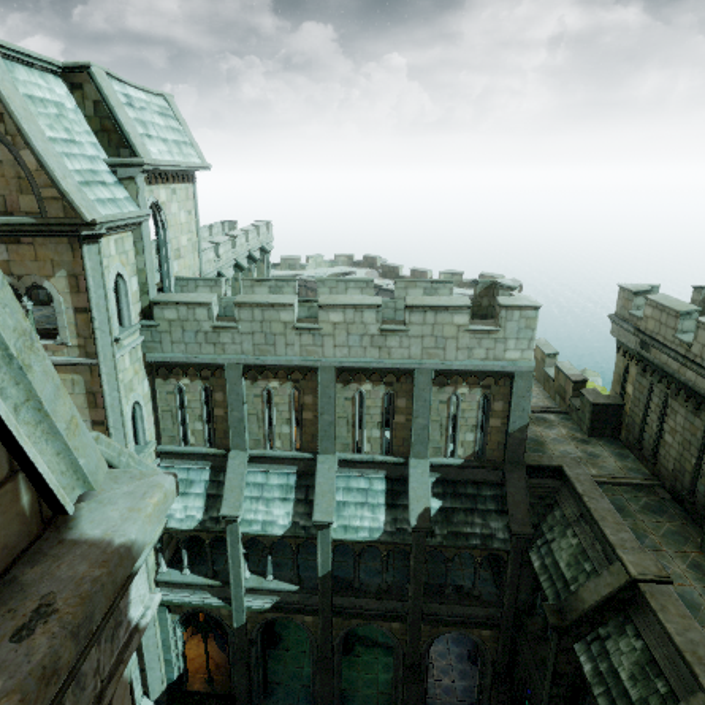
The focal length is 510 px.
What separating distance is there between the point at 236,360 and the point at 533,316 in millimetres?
9680

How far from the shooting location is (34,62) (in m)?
13.3

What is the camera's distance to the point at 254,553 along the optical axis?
21422mm

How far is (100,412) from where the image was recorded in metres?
15.3

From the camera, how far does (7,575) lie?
1.85 metres

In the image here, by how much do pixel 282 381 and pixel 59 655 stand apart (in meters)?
15.9

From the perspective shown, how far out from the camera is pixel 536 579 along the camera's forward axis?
57.4 ft

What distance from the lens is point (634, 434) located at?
65.6 feet

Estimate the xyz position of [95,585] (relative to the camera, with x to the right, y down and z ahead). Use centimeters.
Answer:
(-96, 86, 184)

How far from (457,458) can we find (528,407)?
9.81ft

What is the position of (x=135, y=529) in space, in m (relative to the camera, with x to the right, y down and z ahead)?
(-0.94, 0.76, 2.15)

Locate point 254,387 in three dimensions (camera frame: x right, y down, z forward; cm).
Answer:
(-351, 119, 1759)

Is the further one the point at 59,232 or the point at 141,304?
the point at 141,304

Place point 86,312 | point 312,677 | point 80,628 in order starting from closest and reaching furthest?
point 80,628
point 86,312
point 312,677

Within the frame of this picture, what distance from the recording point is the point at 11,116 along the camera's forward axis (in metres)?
11.9

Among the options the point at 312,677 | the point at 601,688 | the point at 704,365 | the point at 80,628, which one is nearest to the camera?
the point at 80,628

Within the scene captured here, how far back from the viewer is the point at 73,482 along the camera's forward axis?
2.14 m

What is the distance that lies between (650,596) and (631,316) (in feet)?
35.1

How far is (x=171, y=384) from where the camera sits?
17.7m

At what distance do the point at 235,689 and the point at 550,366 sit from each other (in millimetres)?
20095

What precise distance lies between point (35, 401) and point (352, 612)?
19.2 m

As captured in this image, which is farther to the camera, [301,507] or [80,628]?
[301,507]
